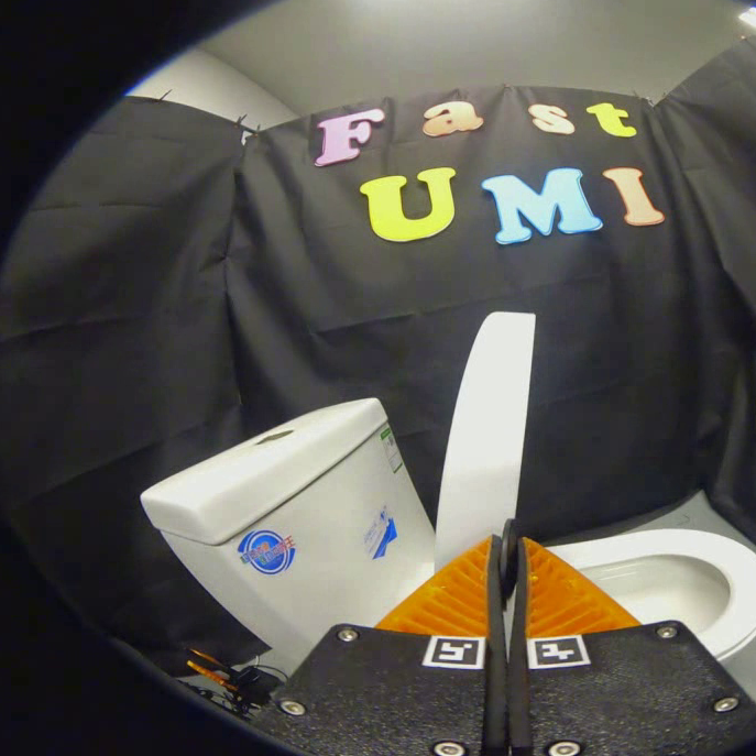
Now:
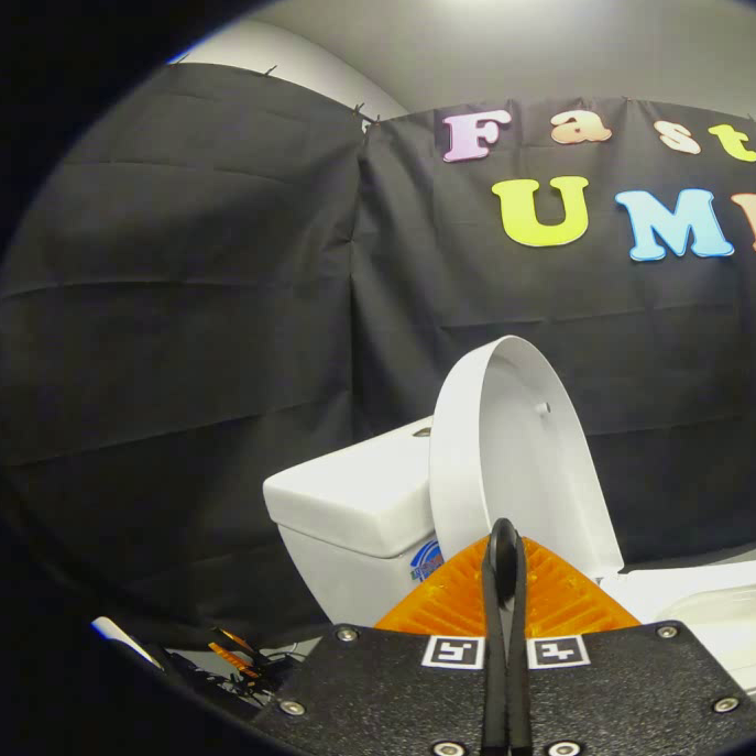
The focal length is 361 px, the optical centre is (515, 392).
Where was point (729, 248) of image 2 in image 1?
[597, 222]
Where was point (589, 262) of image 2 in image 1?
[455, 251]
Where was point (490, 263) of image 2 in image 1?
[358, 263]
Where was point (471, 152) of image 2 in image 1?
[342, 154]
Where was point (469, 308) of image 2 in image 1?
[341, 310]
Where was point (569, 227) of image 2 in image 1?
[435, 218]
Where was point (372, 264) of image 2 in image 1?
[247, 278]
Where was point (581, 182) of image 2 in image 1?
[448, 172]
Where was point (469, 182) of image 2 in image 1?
[338, 184]
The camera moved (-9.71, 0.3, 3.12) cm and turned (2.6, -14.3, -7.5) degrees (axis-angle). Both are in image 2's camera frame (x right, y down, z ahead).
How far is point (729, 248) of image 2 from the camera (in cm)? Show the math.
Match in image 1: (597, 222)
Lens distortion: too large to triangulate
Estimated depth ≈ 101.7 cm
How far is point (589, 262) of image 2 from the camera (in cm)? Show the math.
Match in image 1: (455, 251)
Lens distortion: too large to triangulate
Estimated depth ≈ 106.1 cm
